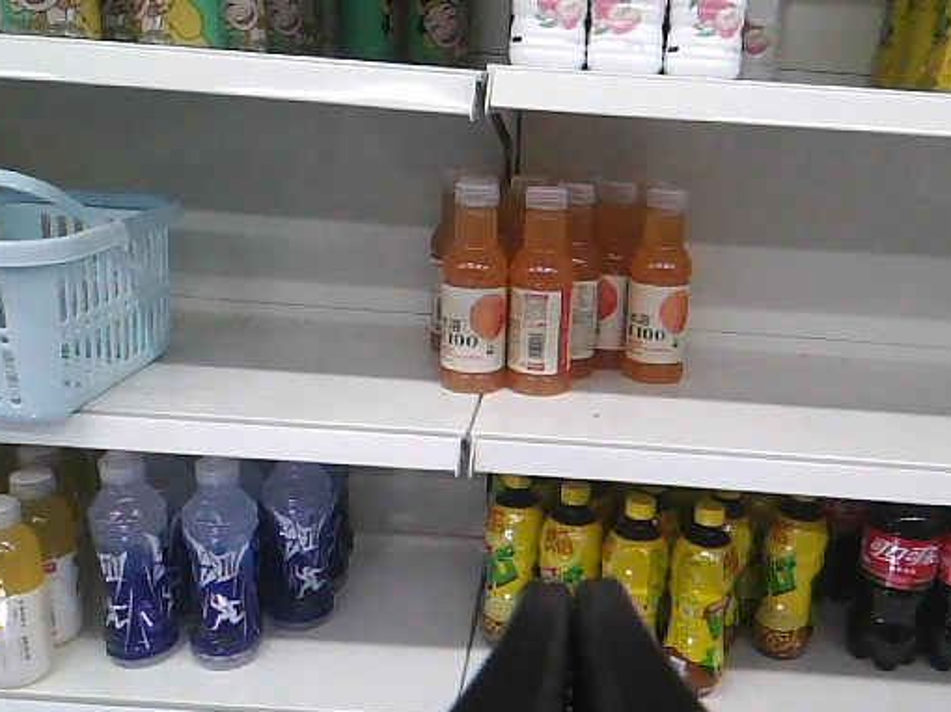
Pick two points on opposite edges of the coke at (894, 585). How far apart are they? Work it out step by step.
Actual size ≈ 6.8 cm
Endpoints: (861, 580), (927, 591)
Apparent size = √((927 − 861)² + (591 − 580)²) = 67 px
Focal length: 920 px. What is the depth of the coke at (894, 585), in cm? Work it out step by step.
Depth = focal length × actual size ÷ apparent size = 920 × 6.8 ÷ 67 = 93.4 cm
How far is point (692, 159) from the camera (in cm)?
104.5
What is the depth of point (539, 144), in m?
1.045
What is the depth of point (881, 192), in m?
1.048
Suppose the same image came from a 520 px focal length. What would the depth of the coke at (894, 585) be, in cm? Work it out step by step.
Depth = focal length × actual size ÷ apparent size = 520 × 6.8 ÷ 67 = 52.8 cm
